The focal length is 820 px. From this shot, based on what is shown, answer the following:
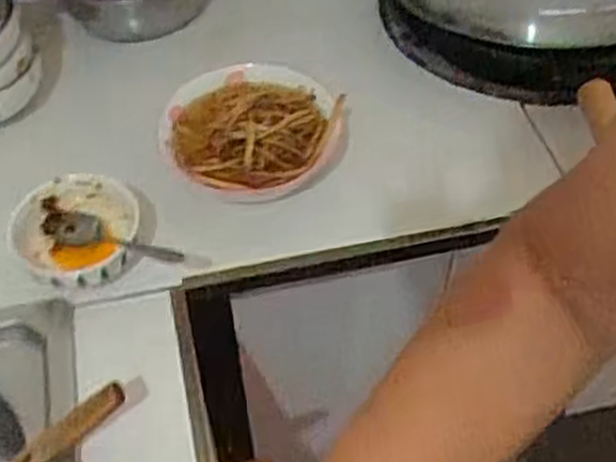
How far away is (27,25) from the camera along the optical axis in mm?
892

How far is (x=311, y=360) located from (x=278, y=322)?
0.081 metres

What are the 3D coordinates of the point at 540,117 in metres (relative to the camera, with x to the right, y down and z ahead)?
(0.226, -0.111, 0.810)

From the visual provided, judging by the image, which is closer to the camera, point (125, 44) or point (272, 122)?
point (272, 122)

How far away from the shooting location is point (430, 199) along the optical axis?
850 millimetres

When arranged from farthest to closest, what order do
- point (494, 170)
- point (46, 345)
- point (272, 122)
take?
point (494, 170), point (272, 122), point (46, 345)

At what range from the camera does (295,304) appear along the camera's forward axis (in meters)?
0.931

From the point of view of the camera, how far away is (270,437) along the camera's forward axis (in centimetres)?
103.1

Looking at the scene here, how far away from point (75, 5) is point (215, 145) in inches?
11.14

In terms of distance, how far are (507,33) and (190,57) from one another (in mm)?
395

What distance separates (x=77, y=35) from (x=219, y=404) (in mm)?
450

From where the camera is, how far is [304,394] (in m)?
1.011

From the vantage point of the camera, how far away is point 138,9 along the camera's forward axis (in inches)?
35.47

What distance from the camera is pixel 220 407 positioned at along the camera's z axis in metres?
0.788

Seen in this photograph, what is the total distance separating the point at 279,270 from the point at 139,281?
0.123m

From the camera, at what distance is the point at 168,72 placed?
3.297 ft

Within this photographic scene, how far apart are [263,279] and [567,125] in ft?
1.098

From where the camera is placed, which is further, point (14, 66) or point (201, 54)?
point (201, 54)

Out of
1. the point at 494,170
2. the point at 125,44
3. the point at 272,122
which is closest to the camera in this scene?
the point at 272,122

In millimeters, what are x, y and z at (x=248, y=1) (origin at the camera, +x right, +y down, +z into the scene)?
(-73, -280, 992)

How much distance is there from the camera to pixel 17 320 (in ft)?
2.251

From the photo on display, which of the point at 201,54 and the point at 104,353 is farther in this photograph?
the point at 201,54

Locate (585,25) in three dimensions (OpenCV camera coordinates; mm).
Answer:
(280, -208, 842)
